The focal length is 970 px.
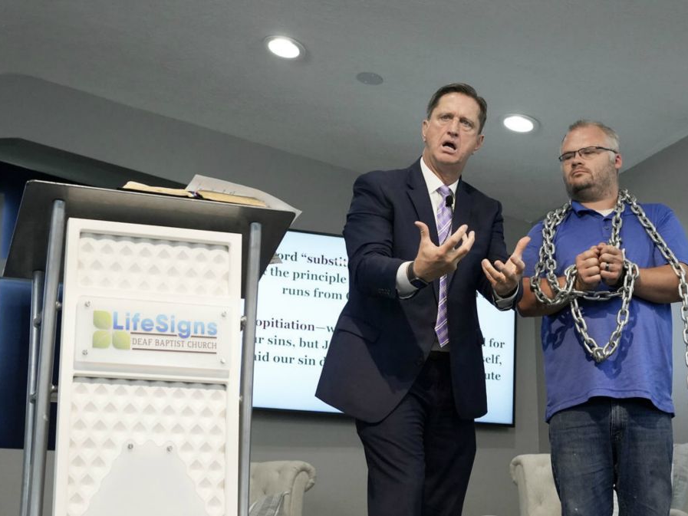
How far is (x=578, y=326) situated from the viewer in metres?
2.57

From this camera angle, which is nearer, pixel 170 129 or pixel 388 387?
pixel 388 387

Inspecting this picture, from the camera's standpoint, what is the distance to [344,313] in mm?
2570

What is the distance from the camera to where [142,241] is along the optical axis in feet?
6.71

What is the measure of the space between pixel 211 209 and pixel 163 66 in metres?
3.64

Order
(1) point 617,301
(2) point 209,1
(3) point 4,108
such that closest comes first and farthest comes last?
(1) point 617,301
(2) point 209,1
(3) point 4,108

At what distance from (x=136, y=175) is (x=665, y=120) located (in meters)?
3.20

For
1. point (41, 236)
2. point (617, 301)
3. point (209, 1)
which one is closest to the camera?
point (41, 236)

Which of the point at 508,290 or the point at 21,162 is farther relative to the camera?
the point at 21,162

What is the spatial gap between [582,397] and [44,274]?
1.40 metres

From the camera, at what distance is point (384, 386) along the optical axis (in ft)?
7.85

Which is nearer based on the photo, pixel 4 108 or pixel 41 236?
pixel 41 236

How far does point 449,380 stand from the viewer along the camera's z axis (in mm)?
2488

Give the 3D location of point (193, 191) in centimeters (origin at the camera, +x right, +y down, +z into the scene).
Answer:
(-34, -15, 219)

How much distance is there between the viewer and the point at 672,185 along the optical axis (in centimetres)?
539

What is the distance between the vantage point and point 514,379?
6.37 m

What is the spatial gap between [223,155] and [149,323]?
4.39m

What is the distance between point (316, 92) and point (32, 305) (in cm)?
340

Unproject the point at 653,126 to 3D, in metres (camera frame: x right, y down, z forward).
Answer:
(1.67, -0.71, 5.29)

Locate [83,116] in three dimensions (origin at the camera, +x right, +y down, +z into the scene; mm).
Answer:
(-1629, -881, 6078)

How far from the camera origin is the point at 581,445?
2454mm

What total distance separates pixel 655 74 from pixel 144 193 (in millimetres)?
3425

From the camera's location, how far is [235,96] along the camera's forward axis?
5774 mm
